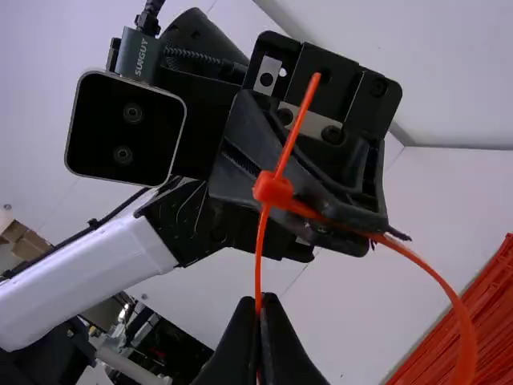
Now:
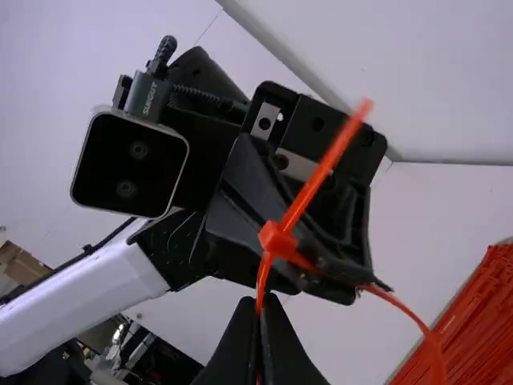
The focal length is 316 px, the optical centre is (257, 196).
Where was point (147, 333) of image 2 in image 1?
[152, 313]
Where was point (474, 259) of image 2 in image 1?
[489, 247]
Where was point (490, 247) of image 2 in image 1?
[508, 235]
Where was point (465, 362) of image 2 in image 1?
[477, 352]
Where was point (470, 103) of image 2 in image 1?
[494, 83]
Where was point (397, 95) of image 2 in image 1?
[415, 76]
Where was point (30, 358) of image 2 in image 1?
[34, 338]
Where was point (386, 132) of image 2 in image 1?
[400, 115]
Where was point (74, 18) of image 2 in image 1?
out of view
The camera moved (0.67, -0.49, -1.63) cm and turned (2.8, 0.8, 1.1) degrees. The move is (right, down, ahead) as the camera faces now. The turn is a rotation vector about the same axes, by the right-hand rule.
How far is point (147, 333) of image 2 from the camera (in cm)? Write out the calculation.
Match in image 1: (152, 313)
Lens distortion: small
Without the rotation = (152, 313) rotated by (-2.8, -0.8, -1.1) degrees = (147, 334)
Parallax in y = 334 - 333 = 1 px, too small to triangulate
Depth ≈ 173.8 cm
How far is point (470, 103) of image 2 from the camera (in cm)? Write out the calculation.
Match in image 1: (494, 83)
Lens distortion: small
Without the rotation = (494, 83) rotated by (-2.8, -0.8, -1.1) degrees = (481, 97)
Parallax in x = 481 - 470 = 11 px
Pixels from centre = 481 - 257 = 224 px
Depth = (focal length · move right - pixels from centre · move ahead) / parallax = (316 · 0.67 - 224 · (-1.63)) / 11 = (211.72 - (-365.12)) / 11 = 576.84 / 11 = 52.4 cm
